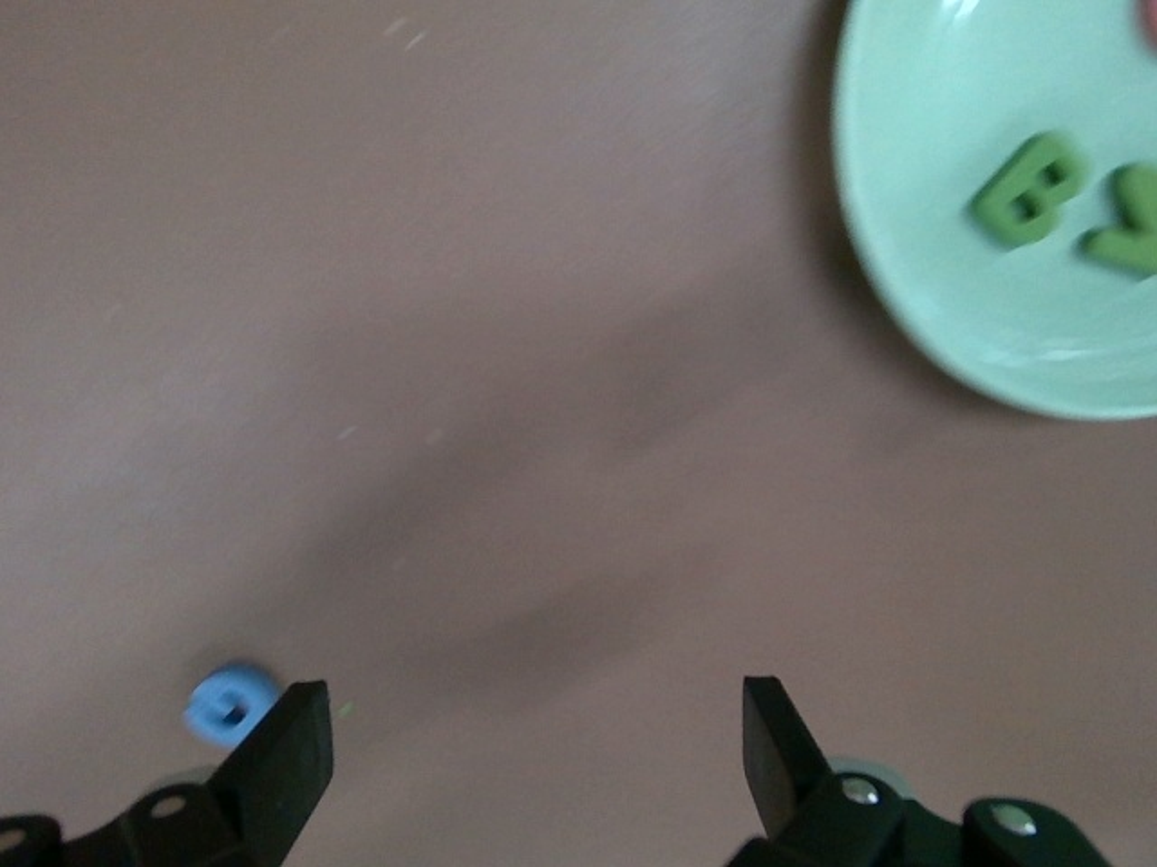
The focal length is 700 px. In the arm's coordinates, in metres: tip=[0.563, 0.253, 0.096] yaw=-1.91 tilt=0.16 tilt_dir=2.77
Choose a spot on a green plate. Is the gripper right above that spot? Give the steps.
Green plate: pixel (946, 82)
Spot straight below the gripper: (551, 523)
Gap right in the image ≈ 0.127 m
Gap up in the image ≈ 0.149 m
Image right, in the arm's axes = (cos(yaw), sin(yaw)) = (cos(-1.91), sin(-1.91)) = (-0.333, -0.943)
Image up, in the arm's axes = (-sin(yaw), cos(yaw)) = (0.943, -0.333)
Move = gap right * image right + gap up * image up = 0.127 * (-0.333, -0.943) + 0.149 * (0.943, -0.333) = (0.098, -0.169) m
New position = tip + move = (0.563, 0.253) + (0.098, -0.169) = (0.661, 0.084) m
Distance to move = sqrt(0.098^2 + (-0.169)^2) = 0.195 m
Lined up (within 0.02 m)? 0.195 >= 0.02, so no
